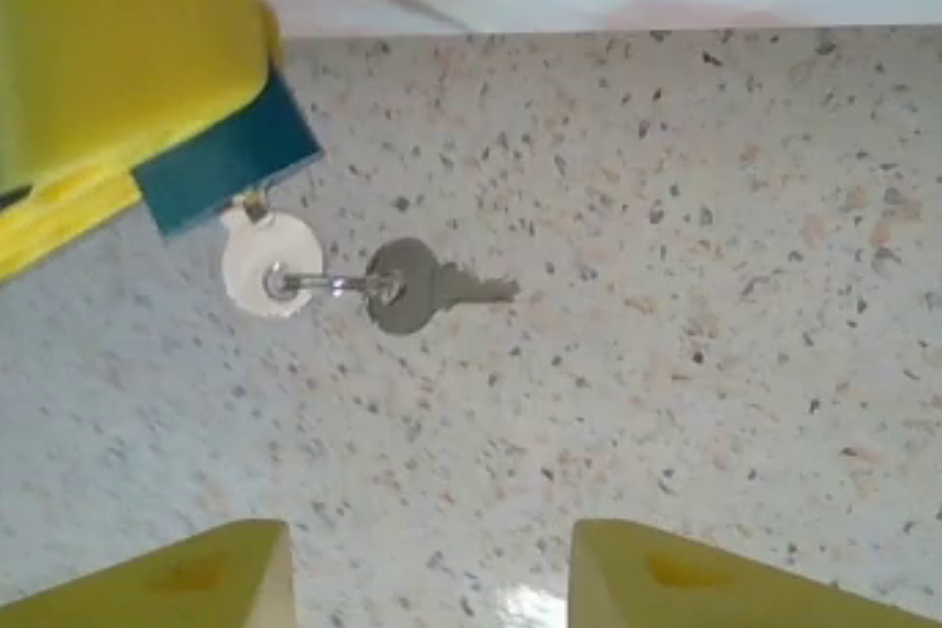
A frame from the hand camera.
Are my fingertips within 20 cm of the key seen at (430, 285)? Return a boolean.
True
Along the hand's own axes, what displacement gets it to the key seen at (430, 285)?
0.2 cm right, 5.3 cm down and 13.2 cm forward
